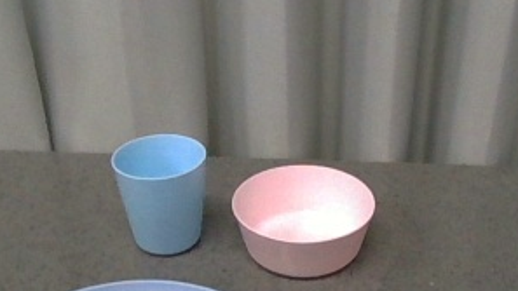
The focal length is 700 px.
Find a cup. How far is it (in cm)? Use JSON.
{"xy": [156, 215], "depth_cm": 56.4}
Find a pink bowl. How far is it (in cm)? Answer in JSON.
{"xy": [302, 215], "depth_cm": 63.6}
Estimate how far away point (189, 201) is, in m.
0.569
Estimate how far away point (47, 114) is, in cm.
75.6
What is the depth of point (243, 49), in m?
0.699
